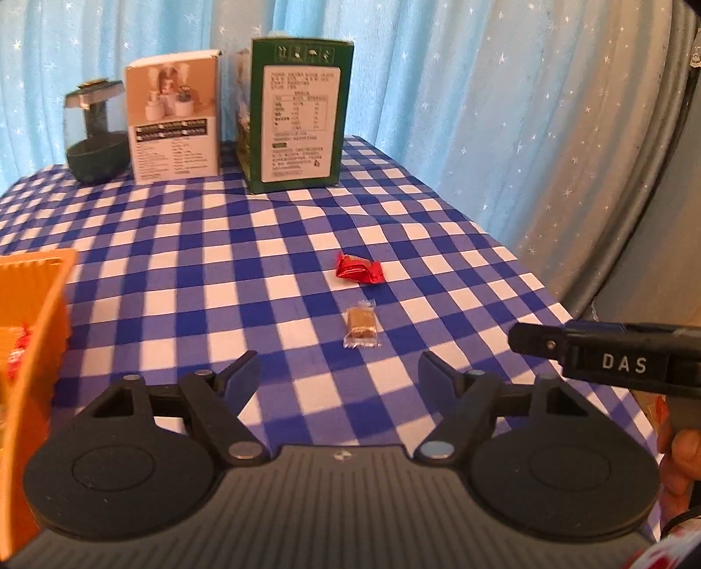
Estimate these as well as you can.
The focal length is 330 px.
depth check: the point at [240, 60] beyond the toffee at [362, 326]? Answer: yes
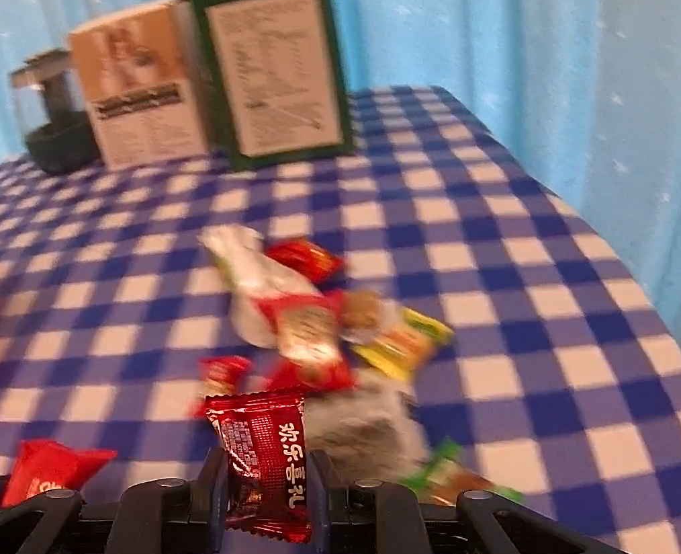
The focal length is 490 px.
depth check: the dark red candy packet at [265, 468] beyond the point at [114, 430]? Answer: no
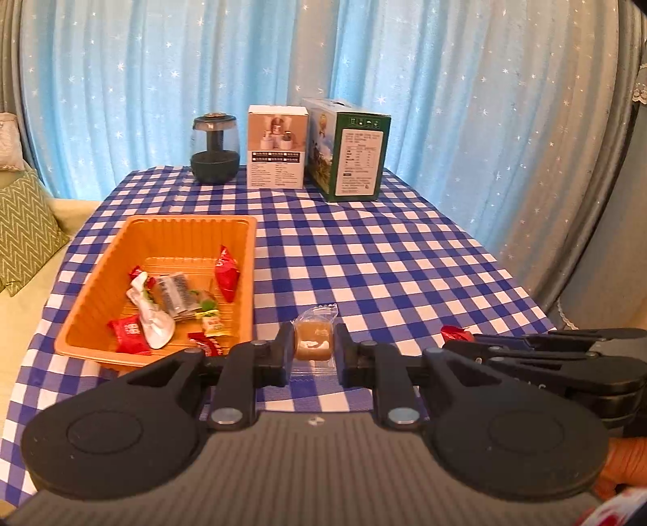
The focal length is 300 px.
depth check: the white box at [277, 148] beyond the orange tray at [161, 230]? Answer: yes
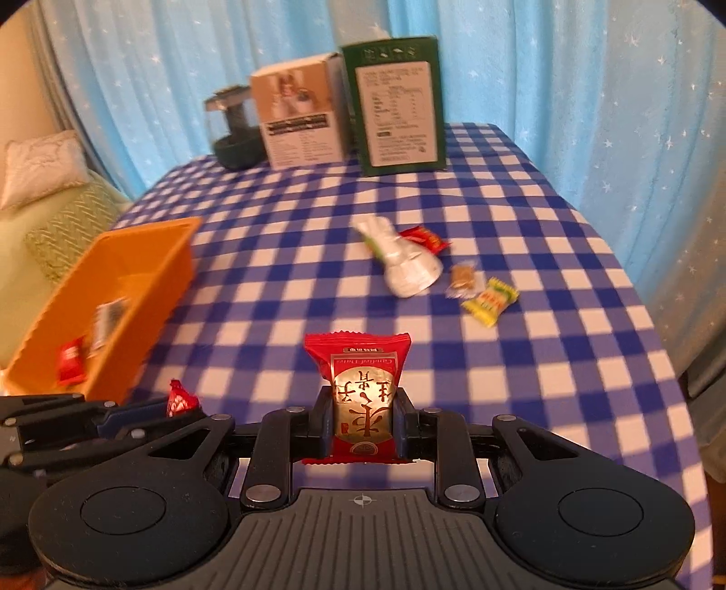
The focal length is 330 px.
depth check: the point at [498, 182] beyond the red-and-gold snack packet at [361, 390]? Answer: yes
